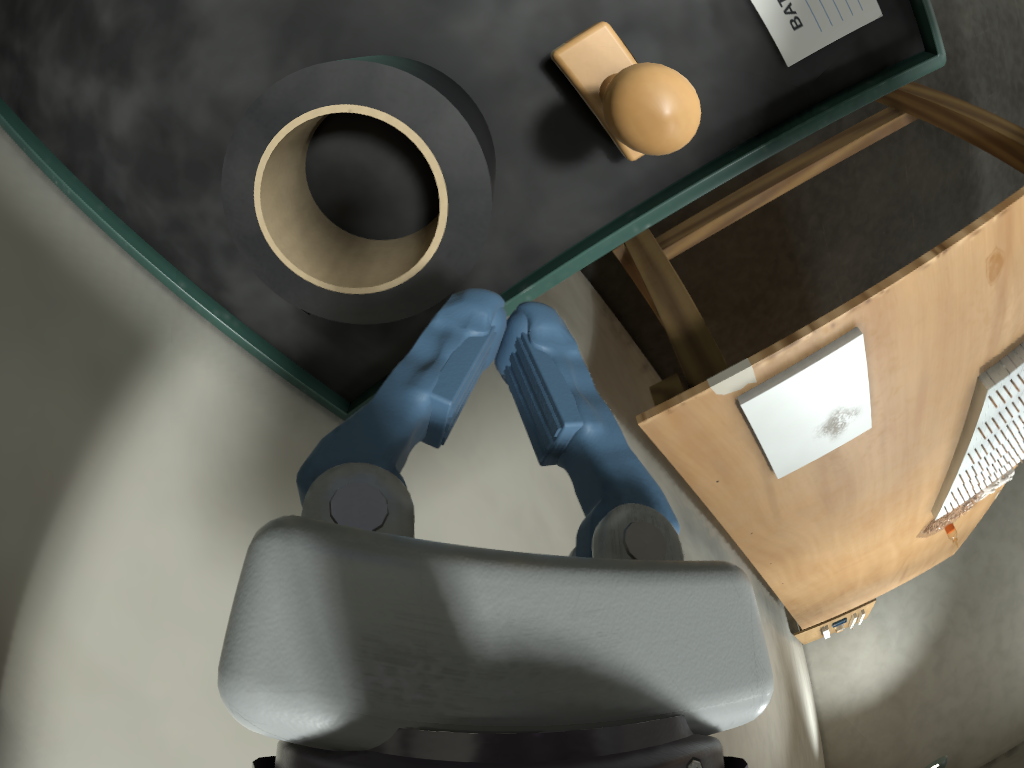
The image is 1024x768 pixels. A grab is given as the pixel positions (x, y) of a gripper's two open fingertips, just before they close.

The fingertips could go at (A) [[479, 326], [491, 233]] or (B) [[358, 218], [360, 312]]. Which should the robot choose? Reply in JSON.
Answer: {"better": "B", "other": "finger_hits_object"}

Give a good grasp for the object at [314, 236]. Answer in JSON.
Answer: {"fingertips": [[258, 91], [326, 148]]}

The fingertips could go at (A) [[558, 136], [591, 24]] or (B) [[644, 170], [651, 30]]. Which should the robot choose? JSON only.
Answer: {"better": "B", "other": "slips"}

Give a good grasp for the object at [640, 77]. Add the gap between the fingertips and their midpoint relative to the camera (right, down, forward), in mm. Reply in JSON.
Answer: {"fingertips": [[604, 162], [667, 40]], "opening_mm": 53, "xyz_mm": [43, -98, 125]}

